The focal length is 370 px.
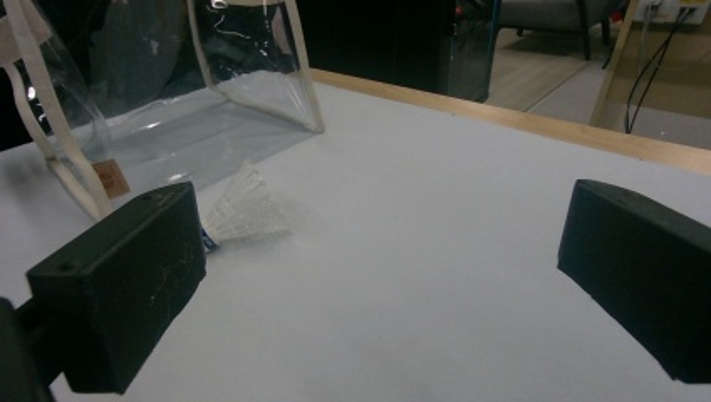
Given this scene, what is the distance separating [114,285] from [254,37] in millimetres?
438

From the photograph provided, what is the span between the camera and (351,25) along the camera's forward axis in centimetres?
149.6

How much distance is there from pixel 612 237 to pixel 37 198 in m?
0.470

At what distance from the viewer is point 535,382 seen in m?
0.187

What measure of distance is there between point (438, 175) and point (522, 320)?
167mm

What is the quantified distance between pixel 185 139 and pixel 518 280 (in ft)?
1.307

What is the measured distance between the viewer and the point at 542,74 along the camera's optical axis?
2528mm

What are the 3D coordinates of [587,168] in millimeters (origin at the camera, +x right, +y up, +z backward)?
(220, 31, -342)

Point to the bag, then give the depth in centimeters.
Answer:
[168,108], 53.0 centimeters

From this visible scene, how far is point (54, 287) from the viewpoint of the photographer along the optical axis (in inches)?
2.13

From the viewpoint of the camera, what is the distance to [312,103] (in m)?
0.426

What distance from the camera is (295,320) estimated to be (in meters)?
0.228

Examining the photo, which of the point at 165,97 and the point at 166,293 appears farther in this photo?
the point at 165,97

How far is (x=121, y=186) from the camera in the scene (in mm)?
308

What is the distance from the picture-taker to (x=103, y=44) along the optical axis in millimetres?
408

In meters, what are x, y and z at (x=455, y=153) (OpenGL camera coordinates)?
(0.106, 0.050, -0.384)

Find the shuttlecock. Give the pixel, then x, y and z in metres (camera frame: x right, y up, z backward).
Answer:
[247,208], at (-0.089, -0.007, -0.303)

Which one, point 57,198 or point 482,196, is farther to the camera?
point 57,198

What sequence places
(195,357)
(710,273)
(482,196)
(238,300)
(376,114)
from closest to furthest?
(710,273)
(195,357)
(238,300)
(482,196)
(376,114)
